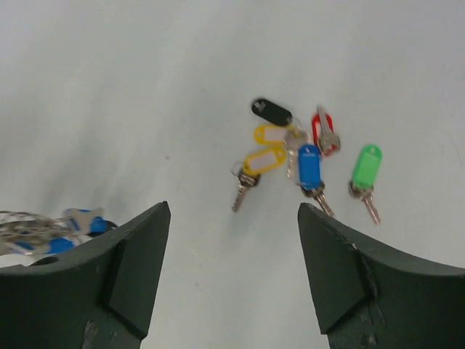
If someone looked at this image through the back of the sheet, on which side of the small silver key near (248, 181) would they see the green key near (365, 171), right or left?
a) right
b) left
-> b) left
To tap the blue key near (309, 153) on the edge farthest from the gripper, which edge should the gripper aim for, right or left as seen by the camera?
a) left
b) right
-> b) right
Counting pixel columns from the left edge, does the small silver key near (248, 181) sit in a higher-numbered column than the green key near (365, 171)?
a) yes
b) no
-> b) no
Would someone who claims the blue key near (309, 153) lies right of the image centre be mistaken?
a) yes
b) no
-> b) no
